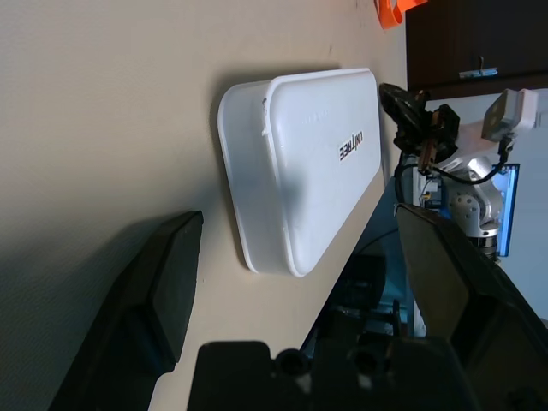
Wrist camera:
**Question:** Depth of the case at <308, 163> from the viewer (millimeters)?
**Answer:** About 158 mm.

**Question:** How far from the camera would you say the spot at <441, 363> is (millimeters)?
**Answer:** About 61 mm.

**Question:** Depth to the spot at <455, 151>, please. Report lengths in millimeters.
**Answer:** About 450 mm.

